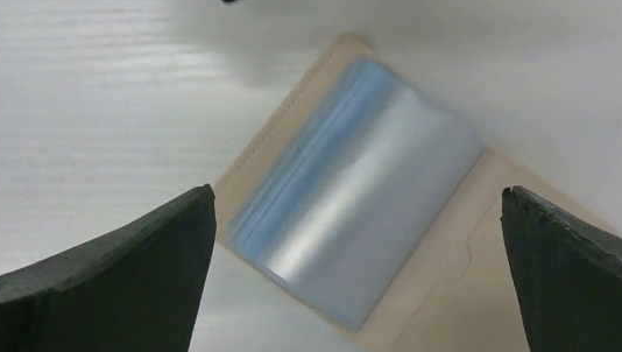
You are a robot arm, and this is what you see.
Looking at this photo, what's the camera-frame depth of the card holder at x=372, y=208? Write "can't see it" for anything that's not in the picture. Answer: Roughly 8.7 inches.
